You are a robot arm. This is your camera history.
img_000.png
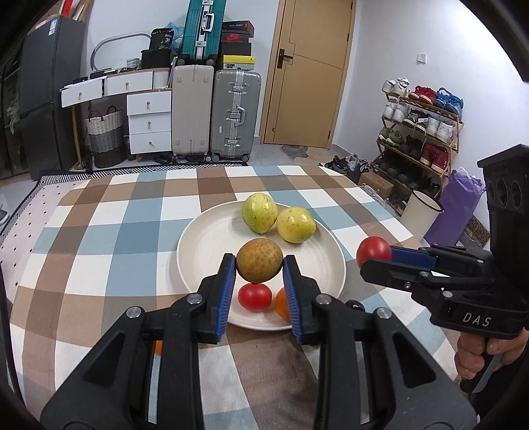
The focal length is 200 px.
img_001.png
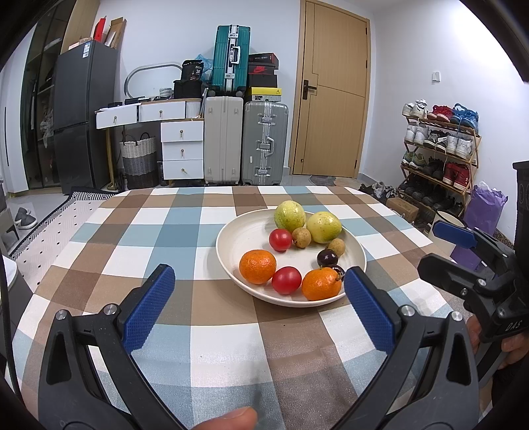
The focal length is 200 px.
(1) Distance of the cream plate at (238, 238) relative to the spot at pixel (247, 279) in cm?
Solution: 10.8 centimetres
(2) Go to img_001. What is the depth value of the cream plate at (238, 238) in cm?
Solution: 35.0 centimetres
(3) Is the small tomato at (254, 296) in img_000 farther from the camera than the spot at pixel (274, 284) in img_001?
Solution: no
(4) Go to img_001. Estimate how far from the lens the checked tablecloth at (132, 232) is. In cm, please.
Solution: 34.6 centimetres
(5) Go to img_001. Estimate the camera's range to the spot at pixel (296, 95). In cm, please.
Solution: 214.9 centimetres
